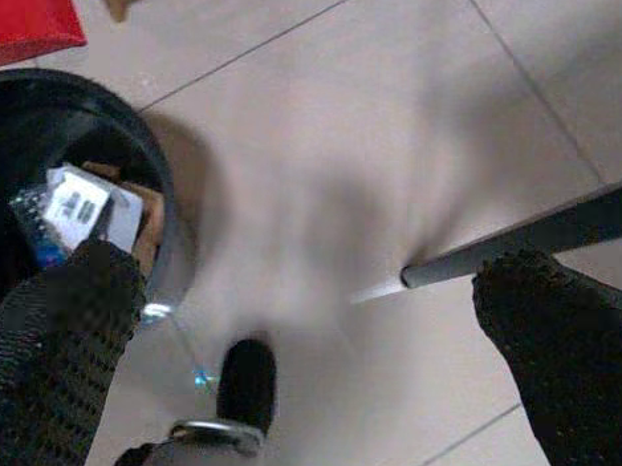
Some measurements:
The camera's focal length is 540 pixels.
Question: how far between the surface at [592, 317] and the surface at [532, 416]
Answer: 2.1 cm

Question: How far from the surface at [109, 24] is the surface at [157, 413]?
1. 155.7 cm
2. 85.9 cm
3. 47.4 cm
Answer: 3

Question: What's the range from the camera to the surface at [37, 152]?
1. 29.9 cm
2. 55.1 cm
Answer: 2

Question: What's the length of the vector from the surface at [37, 152] to the surface at [468, 76]?
1. 50.8 cm
2. 73.4 cm
Answer: 1

Question: Compute the depth of the surface at [322, 279] in camera coordinates.
1. 63.8 cm
2. 208.3 cm
3. 115.3 cm
4. 35.4 cm
Answer: 1

Question: Where along the depth axis is the surface at [592, 317], counting from the camera?
1. 7.7 cm
2. 3.9 cm
3. 15.2 cm
Answer: 1

Question: Who's closer to the camera, the surface at [532, 416] or the surface at [468, 76]?
1. the surface at [468, 76]
2. the surface at [532, 416]
Answer: 2

Question: Is the surface at [109, 24] nearer than 40 cm to the camera or not?
1. Yes
2. No
Answer: 2

